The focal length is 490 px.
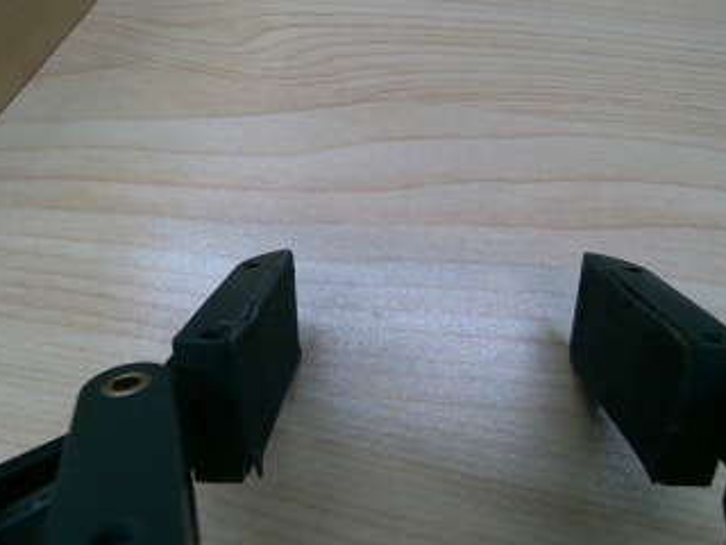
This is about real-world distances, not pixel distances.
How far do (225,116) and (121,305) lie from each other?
6.1cm

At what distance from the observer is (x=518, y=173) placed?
0.128 metres

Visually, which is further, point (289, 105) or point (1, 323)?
point (289, 105)

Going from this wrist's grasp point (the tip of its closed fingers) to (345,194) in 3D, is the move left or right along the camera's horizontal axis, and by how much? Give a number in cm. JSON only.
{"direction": "left", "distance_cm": 2.1}

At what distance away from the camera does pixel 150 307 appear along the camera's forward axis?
0.114m

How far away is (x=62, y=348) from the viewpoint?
4.36 inches

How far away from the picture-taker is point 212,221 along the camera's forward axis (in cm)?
12.5

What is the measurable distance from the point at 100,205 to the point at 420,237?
0.268 feet

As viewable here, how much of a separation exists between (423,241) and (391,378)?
3.5 cm

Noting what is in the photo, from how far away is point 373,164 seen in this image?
0.132 m

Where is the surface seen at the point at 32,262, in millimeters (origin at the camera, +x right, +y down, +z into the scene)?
(-78, -2, 122)

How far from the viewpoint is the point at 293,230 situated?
0.123 metres

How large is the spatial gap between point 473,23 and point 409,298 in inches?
4.04

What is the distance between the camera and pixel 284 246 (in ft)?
0.396

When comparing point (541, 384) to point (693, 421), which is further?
point (541, 384)

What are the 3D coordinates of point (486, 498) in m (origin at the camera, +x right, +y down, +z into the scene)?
(0.023, 0.043, 0.091)

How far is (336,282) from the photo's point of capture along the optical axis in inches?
4.53

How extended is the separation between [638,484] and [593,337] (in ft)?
0.106

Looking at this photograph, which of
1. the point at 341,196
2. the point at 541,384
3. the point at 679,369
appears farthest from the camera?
the point at 341,196

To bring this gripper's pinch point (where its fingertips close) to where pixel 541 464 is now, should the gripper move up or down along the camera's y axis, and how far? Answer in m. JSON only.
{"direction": "down", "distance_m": 0.029}

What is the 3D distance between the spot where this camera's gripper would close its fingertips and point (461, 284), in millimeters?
9

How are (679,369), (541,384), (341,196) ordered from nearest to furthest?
1. (679,369)
2. (541,384)
3. (341,196)

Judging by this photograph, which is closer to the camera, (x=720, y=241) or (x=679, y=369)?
(x=679, y=369)

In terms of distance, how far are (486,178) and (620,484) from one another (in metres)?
0.077

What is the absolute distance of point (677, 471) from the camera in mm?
63

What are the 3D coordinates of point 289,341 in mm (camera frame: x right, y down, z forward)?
(-13, 12, 89)

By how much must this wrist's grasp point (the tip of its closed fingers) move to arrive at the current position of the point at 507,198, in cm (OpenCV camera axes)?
(2.1, -2.8, 1.3)
